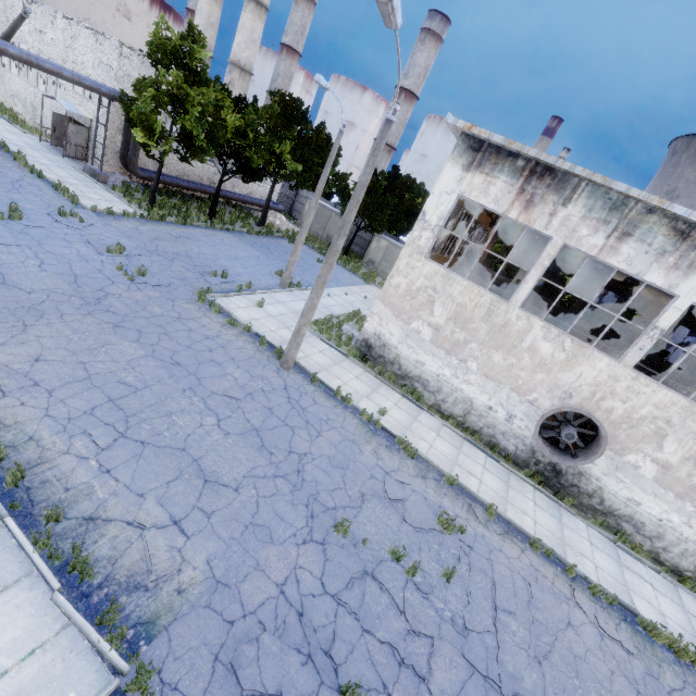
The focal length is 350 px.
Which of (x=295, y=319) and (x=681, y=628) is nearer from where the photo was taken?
(x=681, y=628)

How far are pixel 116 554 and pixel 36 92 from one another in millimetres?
35842

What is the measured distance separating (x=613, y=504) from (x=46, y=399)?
58.4ft

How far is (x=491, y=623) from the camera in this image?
764 centimetres

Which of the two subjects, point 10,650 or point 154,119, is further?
point 154,119

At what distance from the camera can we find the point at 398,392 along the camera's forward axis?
15.1 metres

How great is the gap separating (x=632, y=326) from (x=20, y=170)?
132ft

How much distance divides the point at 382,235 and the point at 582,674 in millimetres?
33243

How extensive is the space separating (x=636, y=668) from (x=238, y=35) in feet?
181

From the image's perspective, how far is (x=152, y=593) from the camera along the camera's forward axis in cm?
560

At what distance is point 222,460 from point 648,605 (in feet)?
43.1

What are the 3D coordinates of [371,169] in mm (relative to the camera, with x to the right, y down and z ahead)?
(678, -5189, 10094)

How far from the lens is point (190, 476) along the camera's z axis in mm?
7609

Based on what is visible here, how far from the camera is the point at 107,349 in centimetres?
984

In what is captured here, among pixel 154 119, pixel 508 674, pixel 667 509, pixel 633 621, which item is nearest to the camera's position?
pixel 508 674

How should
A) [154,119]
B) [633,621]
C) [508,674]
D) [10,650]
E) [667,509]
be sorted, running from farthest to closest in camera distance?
[154,119] > [667,509] > [633,621] > [508,674] > [10,650]

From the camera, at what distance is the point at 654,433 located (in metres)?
11.8

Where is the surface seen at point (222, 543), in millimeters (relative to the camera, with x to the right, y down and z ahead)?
(-2422, 3764, 6711)

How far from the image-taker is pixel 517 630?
778 cm

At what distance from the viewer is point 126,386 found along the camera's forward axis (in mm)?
8992

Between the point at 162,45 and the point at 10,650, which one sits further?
the point at 162,45

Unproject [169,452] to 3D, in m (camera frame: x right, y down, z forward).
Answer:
(-4.05, 2.38, 7.88)

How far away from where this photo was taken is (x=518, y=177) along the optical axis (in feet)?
40.0
